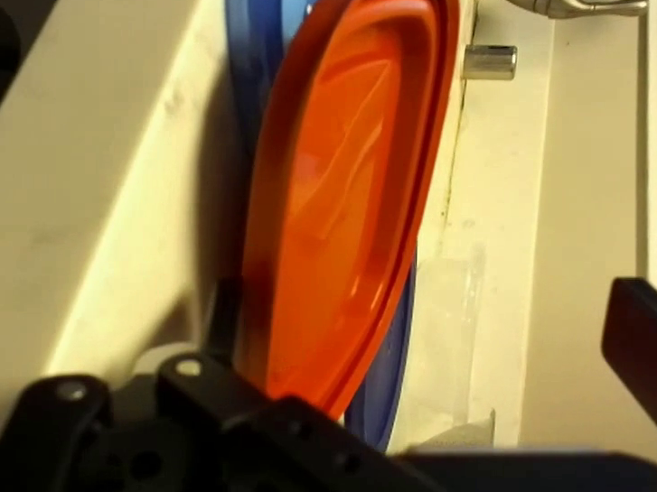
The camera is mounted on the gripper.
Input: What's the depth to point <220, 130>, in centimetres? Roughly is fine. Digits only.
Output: 17
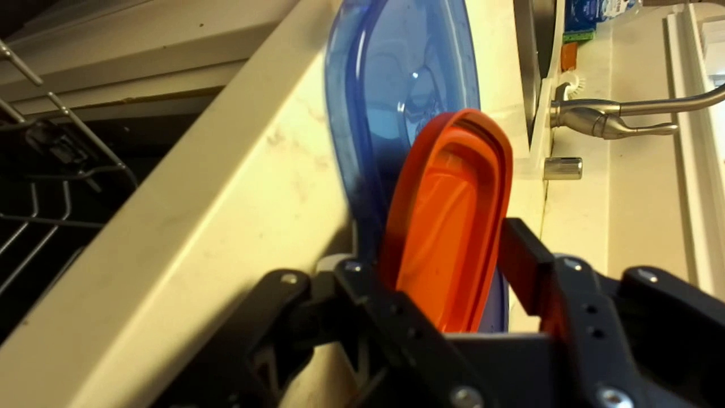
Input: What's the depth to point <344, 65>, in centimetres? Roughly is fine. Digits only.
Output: 16
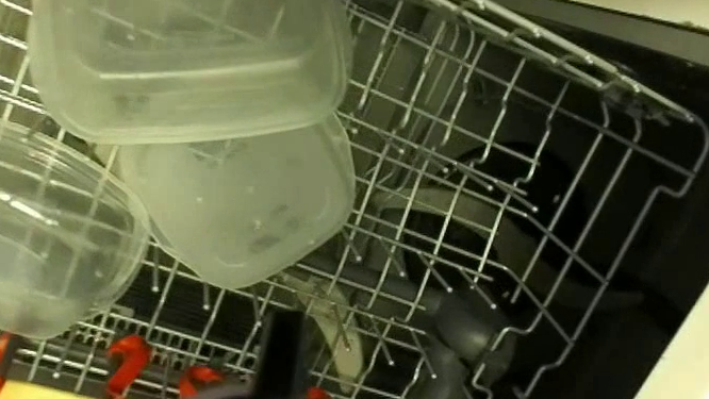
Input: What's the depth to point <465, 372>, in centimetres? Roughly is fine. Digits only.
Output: 70
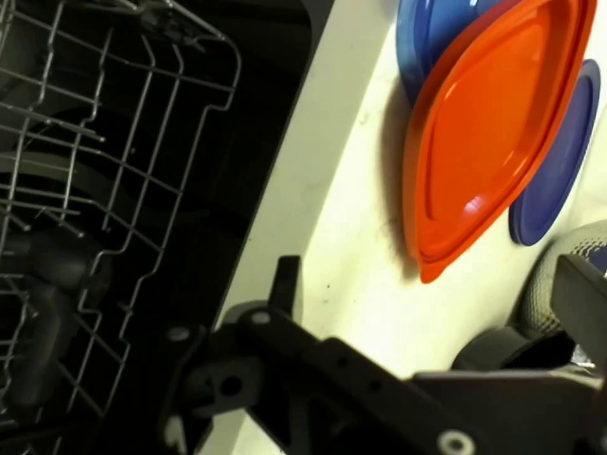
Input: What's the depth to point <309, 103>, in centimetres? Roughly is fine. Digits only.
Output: 22
